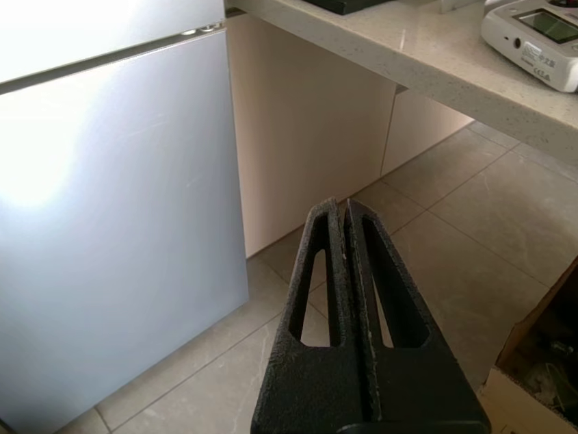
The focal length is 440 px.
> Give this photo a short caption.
Black gripper in a kitchen
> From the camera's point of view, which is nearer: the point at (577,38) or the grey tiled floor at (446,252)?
The point at (577,38)
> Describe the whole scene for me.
A black two-fingered gripper points into a room with a grey tiled floor. A silvery fridge stands on the left, next to pale cabinets under a speckled counter. A white device with a small screen sits on the counter, and part of an open cardboard box shows at the lower right.
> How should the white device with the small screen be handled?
Grip it gently by its sides and avoid pressing on the screen.
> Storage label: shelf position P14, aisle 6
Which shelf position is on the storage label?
P14
